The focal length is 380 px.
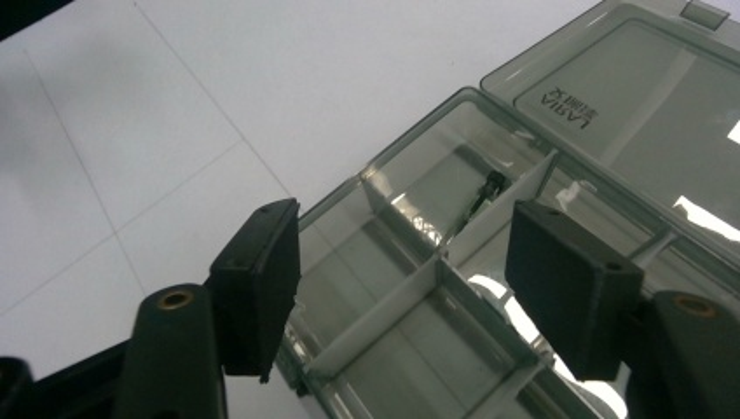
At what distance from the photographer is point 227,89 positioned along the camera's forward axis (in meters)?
0.25

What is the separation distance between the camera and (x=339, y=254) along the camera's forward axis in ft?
0.62

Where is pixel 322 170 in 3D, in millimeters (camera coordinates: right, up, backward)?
(-27, 22, -215)

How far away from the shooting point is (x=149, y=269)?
206 millimetres

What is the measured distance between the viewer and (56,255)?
220 millimetres

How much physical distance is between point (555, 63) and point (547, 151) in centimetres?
7.5

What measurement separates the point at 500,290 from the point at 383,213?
66 mm

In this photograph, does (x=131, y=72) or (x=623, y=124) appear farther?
(x=131, y=72)

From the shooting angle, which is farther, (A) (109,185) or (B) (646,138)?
(A) (109,185)

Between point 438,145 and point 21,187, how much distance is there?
0.888 feet

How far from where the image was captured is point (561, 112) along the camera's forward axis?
7.44 inches

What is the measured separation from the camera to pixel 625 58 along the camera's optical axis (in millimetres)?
207

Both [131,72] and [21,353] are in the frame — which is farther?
[131,72]

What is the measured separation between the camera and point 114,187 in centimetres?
23.5

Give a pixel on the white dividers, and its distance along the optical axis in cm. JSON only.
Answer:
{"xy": [376, 318], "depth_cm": 14.3}

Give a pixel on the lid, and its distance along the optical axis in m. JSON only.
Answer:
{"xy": [648, 96], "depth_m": 0.196}

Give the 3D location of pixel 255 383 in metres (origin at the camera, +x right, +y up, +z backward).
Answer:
(-0.052, -0.079, -0.172)

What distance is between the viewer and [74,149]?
10.05 inches

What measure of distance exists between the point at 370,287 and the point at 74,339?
15.8 centimetres
